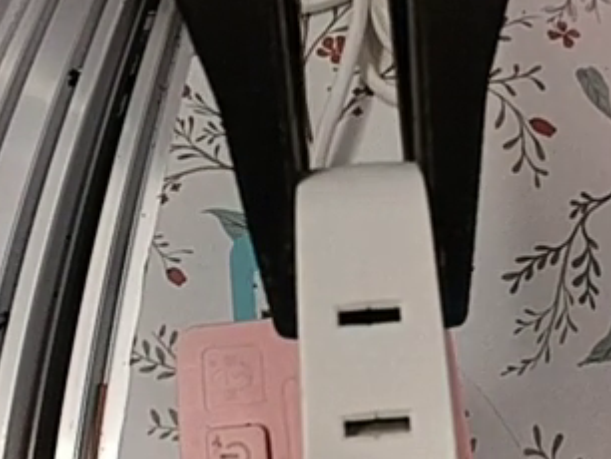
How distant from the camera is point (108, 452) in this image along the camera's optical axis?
23.0 centimetres

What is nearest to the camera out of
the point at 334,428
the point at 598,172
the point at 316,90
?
the point at 334,428

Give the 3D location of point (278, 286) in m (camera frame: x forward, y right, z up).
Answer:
(0.096, -0.004, -0.008)

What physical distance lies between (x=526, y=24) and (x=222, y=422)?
0.763ft

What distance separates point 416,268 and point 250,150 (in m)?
0.027

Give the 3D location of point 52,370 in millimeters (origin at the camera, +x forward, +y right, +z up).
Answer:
(250, -98, -56)

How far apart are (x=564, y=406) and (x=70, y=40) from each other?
0.272m

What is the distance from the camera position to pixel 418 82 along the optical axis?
8.5cm

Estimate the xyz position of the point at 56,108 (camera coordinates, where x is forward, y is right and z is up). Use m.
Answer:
(0.298, -0.116, 0.053)

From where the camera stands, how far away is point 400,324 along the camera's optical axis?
0.251 feet

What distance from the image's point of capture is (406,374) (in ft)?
0.242

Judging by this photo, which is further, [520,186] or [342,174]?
[520,186]

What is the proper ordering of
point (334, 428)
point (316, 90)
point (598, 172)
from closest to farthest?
1. point (334, 428)
2. point (598, 172)
3. point (316, 90)

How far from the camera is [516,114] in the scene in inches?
10.49

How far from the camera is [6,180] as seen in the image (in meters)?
0.281

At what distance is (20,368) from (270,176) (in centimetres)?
19.8

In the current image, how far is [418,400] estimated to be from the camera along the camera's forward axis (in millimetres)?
72

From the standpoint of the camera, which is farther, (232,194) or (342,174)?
(232,194)

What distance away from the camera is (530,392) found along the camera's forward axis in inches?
8.55

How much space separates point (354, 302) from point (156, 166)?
212 millimetres

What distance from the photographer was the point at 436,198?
8.9 centimetres

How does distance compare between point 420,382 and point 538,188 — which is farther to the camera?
point 538,188

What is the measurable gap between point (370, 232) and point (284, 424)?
2.56 inches
